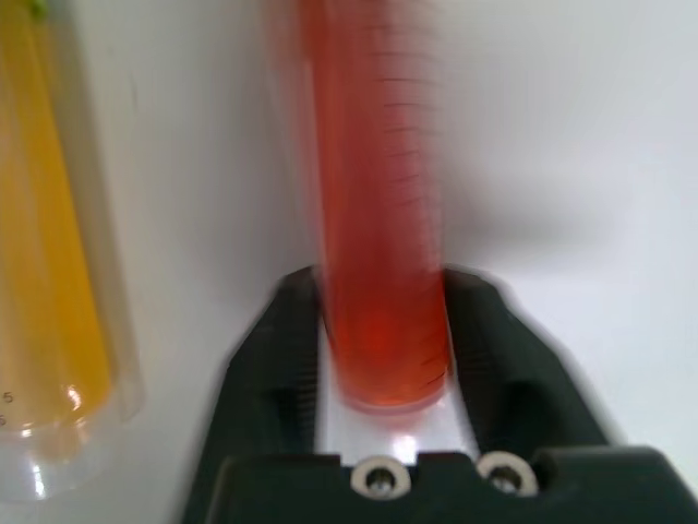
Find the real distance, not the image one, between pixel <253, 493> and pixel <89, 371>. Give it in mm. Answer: The distance is about 76 millimeters.
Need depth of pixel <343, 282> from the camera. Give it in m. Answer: Close to 0.087 meters.
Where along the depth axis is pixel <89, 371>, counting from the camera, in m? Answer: Around 0.104 meters.
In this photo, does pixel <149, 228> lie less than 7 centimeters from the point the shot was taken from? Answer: no
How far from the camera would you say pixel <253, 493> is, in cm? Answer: It's 4.8 centimeters away.
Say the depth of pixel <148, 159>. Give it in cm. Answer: 10.6 centimeters.
